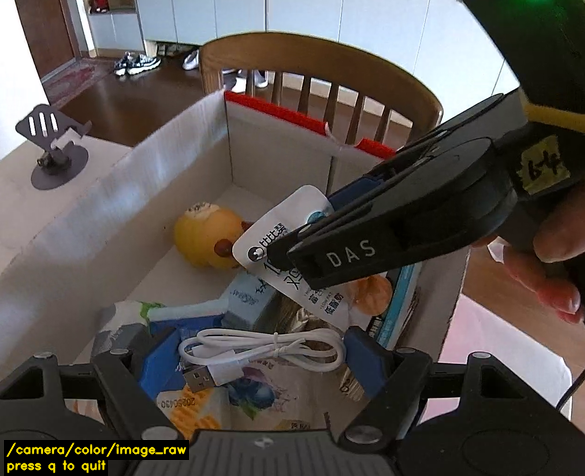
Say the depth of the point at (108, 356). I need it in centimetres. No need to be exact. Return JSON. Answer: {"answer_cm": 9}
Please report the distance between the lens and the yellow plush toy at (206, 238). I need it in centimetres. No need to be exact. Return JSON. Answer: {"answer_cm": 23}
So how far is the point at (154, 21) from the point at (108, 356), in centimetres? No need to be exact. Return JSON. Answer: {"answer_cm": 249}
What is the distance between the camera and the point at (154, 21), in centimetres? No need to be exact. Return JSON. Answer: {"answer_cm": 188}
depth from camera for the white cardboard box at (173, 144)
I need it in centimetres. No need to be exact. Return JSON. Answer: {"answer_cm": 24}
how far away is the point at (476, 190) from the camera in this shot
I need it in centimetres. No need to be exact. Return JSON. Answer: {"answer_cm": 8}
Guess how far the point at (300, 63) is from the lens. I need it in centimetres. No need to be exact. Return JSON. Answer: {"answer_cm": 56}
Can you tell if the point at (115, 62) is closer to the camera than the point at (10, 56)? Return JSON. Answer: {"answer": false}
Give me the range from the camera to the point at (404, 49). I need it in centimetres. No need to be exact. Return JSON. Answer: {"answer_cm": 145}
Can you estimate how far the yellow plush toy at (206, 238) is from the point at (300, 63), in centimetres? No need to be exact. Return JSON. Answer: {"answer_cm": 46}
